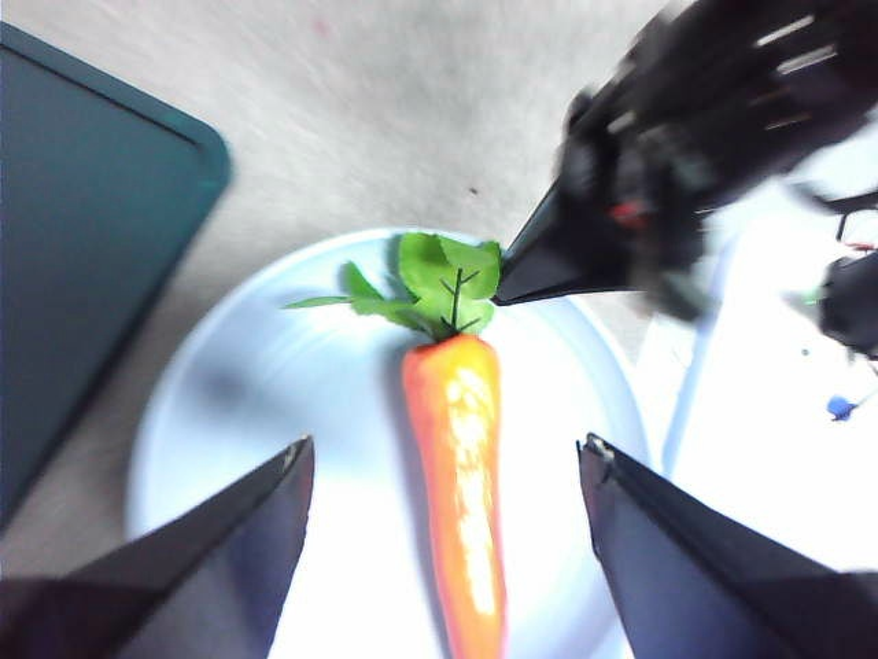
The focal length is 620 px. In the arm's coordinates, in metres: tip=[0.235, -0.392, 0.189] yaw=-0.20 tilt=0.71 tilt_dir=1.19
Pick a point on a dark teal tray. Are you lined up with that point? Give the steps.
Dark teal tray: pixel (82, 234)
Going straight down, the gripper lands at: (393, 509)
Gap right in the picture ≈ -0.156 m
Gap up in the picture ≈ 0.129 m
Picture right, in the arm's axes = (cos(yaw), sin(yaw)) = (cos(-0.20), sin(-0.20)) = (0.980, -0.199)
Picture up, in the arm's axes = (-sin(yaw), cos(yaw)) = (0.199, 0.980)
Move = gap right × picture right + gap up × picture up = -0.156 × (0.980, -0.199) + 0.129 × (0.199, 0.980) = (-0.127, 0.157) m
Target = tip + move = (0.235, -0.392) + (-0.127, 0.157) = (0.108, -0.235) m
Length of the move = √((-0.127)² + 0.157²) = 0.202 m
Lined up (within 0.02 m)? 0.202 ≥ 0.02, so no
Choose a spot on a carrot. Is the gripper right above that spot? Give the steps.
Carrot: pixel (460, 508)
Going straight down, the gripper lands at: (393, 509)
Gap right in the picture ≈ 0.026 m
Gap up in the picture ≈ -0.002 m
Picture right, in the arm's axes = (cos(yaw), sin(yaw)) = (cos(-0.20), sin(-0.20)) = (0.980, -0.199)
Picture up, in the arm's axes = (-sin(yaw), cos(yaw)) = (0.199, 0.980)
Move = gap right × picture right + gap up × picture up = 0.026 × (0.980, -0.199) + (-0.002) × (0.199, 0.980) = (0.025, -0.007) m
Target = tip + move = (0.235, -0.392) + (0.025, -0.007) = (0.260, -0.399) m
Length of the move = √(0.025² + (-0.007)²) = 0.026 m
Lined up (within 0.02 m)? 0.026 ≥ 0.02, so no
